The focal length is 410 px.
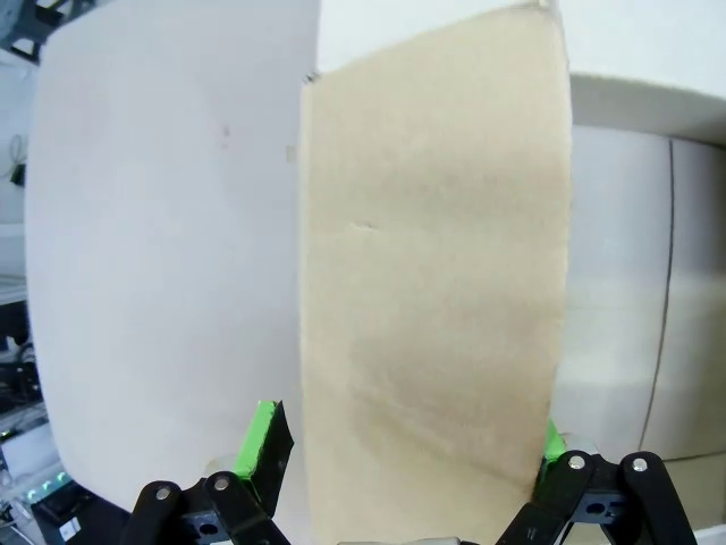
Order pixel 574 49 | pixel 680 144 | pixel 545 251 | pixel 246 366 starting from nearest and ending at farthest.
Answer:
pixel 545 251, pixel 574 49, pixel 680 144, pixel 246 366

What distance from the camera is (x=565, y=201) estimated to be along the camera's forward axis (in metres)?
0.109

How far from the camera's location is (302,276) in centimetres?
18.7

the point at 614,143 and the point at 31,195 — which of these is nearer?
the point at 614,143

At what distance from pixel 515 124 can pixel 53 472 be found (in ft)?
7.209

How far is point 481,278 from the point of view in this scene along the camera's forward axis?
0.128m

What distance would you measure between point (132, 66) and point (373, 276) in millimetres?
340

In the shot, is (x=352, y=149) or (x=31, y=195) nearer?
(x=352, y=149)

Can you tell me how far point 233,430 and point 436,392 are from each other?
256mm

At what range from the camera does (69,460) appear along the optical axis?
42.0 centimetres

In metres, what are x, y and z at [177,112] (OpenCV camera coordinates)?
(-0.158, -0.141, 0.307)

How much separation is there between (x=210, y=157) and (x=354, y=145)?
0.192 m

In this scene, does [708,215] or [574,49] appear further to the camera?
[708,215]

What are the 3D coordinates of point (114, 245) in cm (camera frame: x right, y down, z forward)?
(-23.6, -3.1, 34.1)

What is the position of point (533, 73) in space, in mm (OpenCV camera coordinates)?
(52, -63, 108)

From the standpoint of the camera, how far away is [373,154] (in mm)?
154

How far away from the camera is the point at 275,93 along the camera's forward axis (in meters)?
0.285

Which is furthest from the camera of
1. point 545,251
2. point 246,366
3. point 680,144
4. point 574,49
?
point 246,366

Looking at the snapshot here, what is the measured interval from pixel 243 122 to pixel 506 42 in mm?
233

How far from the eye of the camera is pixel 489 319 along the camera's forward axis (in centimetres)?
12.7

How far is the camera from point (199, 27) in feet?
0.961

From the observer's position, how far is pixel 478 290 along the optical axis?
129 mm

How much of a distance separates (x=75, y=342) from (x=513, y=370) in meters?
0.447
